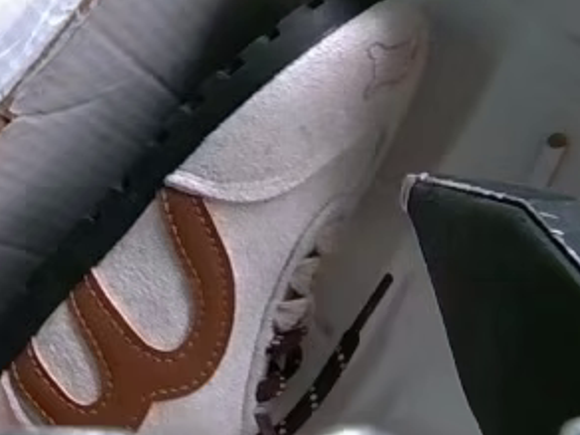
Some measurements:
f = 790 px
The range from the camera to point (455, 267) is 9.4 cm.
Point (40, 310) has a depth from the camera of 16.0 cm.
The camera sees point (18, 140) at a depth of 16.3 cm.
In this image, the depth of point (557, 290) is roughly 7.5 cm.
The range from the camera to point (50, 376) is 16.0 cm.
